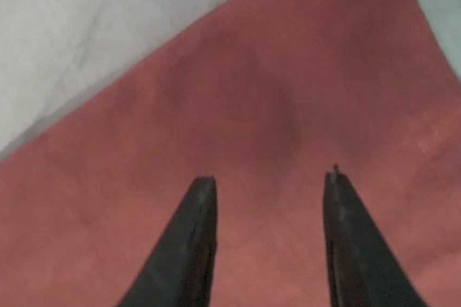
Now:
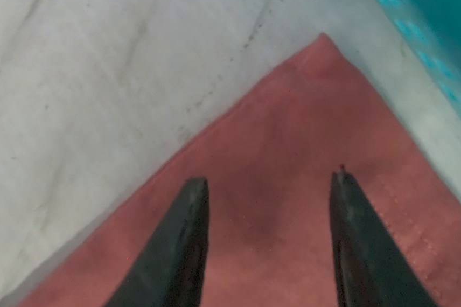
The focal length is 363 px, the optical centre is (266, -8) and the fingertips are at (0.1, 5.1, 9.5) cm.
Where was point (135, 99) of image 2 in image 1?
out of view
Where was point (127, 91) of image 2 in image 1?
out of view
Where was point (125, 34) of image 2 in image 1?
out of view
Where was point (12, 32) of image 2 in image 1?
out of view
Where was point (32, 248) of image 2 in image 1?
[69, 80]
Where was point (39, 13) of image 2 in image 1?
out of view
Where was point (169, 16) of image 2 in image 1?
out of view
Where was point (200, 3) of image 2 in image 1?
out of view
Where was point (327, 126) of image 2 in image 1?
[351, 8]
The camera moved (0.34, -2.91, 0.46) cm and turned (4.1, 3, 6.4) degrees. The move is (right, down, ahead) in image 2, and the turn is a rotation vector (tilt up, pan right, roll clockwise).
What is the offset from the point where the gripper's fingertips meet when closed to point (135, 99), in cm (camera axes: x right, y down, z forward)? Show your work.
Same point in image 1: out of view, so can't triangulate
Depth by eye ≈ 11.8 cm
Right of the camera ≈ -4.3 cm
Down from the camera ≈ 3.2 cm
Offset = (right, down, depth) - fingertips = (-4.3, 3.2, 11.8) - (0.1, 5.1, 9.5) = (-4.4, -1.9, 2.3) cm
Would the fingertips close on that exact spot? no
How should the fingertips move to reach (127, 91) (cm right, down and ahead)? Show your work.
Same point in image 1: out of view, so can't triangulate
Depth by eye ≈ 11.8 cm
Right of the camera ≈ -4.5 cm
Down from the camera ≈ 3.0 cm
Offset = (right, down, depth) - fingertips = (-4.5, 3.0, 11.8) - (0.1, 5.1, 9.5) = (-4.6, -2.1, 2.3) cm
Would the fingertips close on that exact spot? no
